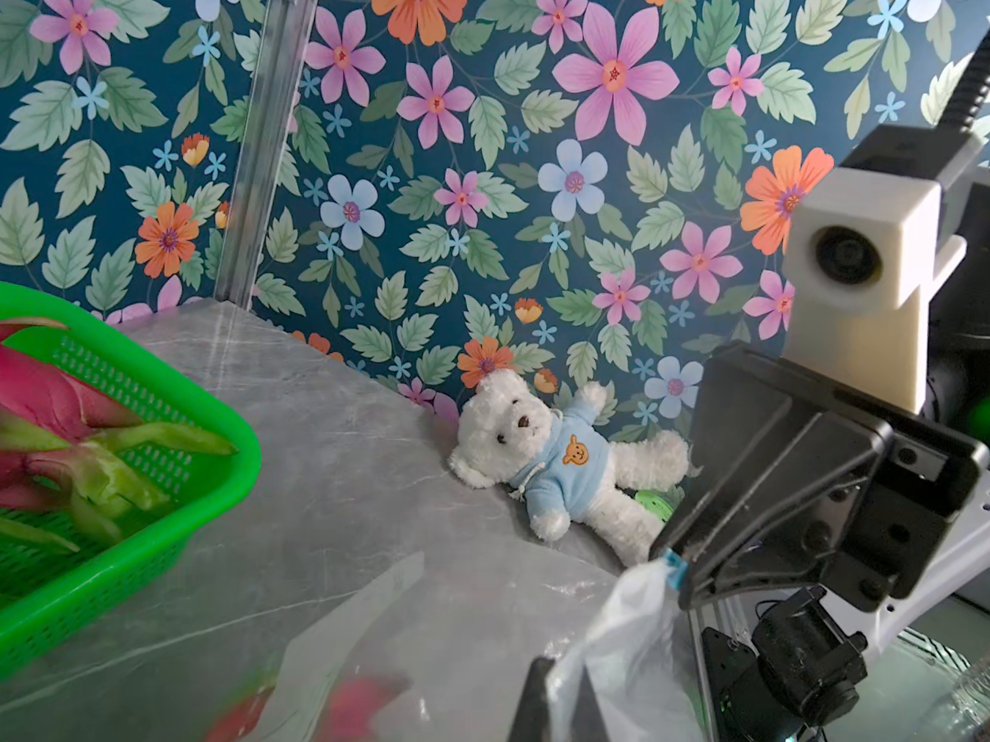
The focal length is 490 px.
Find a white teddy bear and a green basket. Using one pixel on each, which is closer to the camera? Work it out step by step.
White teddy bear: at (532, 448), depth: about 59.2 cm
Green basket: at (67, 588), depth: about 23.7 cm
Comparison: 23.7 < 59.2
Closer: green basket
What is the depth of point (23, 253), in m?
0.431
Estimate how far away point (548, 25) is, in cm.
57.3
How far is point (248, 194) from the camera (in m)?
0.645
